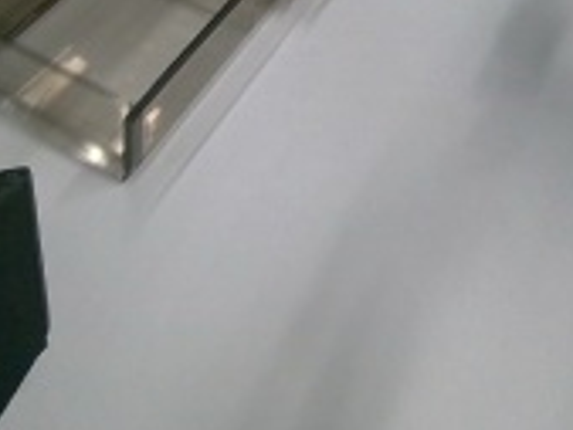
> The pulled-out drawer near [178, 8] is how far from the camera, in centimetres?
27.2 cm
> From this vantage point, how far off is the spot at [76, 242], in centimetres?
21.8 cm
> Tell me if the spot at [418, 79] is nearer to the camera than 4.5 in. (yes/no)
no
